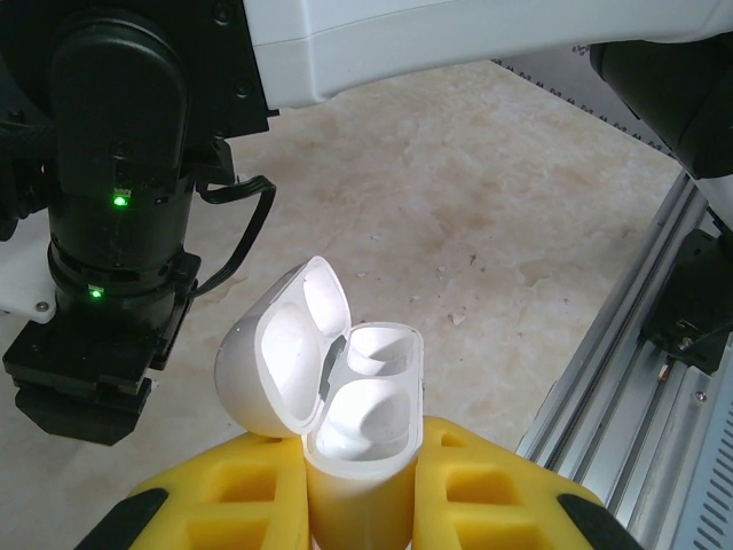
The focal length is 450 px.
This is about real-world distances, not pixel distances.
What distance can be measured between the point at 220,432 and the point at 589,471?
0.284 m

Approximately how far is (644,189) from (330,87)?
1.890 ft

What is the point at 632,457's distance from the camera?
0.360 meters

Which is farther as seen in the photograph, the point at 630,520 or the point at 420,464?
the point at 630,520

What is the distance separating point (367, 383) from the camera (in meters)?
0.089

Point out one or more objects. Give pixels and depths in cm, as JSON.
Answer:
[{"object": "white charging case", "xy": [357, 453], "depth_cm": 7.7}]

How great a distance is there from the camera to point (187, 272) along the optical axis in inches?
10.38

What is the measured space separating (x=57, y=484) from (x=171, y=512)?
0.307 m

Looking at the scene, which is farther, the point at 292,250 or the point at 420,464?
the point at 292,250

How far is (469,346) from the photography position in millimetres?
398

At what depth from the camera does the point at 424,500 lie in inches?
2.40

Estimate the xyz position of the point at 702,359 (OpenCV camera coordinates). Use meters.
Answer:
(0.322, 0.075, 0.417)

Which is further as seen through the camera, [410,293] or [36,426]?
[410,293]

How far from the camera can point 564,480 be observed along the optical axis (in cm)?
6.4

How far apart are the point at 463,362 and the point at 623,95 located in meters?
0.234

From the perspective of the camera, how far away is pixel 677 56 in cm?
19.8

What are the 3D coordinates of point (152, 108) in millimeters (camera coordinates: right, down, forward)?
(-56, -46, 122)

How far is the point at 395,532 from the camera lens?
0.074m
